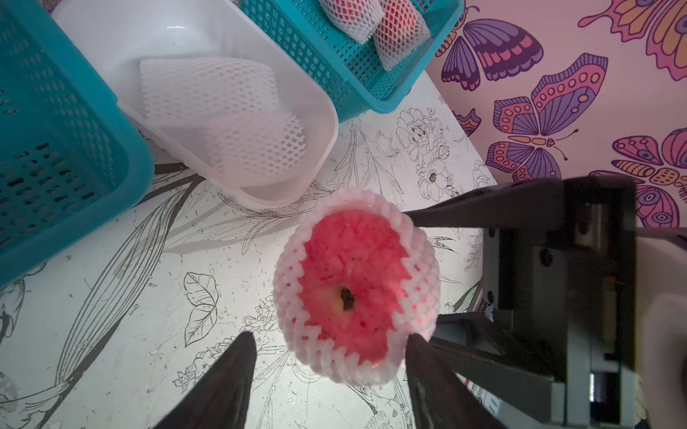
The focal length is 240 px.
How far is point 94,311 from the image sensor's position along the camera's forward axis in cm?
21.0

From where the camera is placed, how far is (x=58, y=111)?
199 millimetres

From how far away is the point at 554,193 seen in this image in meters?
0.10

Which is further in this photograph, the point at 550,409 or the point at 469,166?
the point at 469,166

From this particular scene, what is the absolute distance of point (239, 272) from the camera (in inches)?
10.61

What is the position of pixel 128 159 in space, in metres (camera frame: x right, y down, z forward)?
(-0.133, -0.031, 0.157)

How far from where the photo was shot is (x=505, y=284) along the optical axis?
14.3cm

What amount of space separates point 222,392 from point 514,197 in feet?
0.43

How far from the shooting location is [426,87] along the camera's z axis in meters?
0.50

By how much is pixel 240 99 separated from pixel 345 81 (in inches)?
4.62

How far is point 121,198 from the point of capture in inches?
5.92

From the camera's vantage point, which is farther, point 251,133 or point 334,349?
point 251,133

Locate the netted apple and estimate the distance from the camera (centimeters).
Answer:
(349, 282), 9.9 centimeters

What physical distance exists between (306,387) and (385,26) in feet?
1.67

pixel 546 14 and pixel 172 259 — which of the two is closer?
pixel 172 259

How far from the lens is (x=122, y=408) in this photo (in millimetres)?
206

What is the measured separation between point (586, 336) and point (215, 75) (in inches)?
13.22

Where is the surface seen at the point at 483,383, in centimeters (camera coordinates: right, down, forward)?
(7.1, 7.6, 11.2)
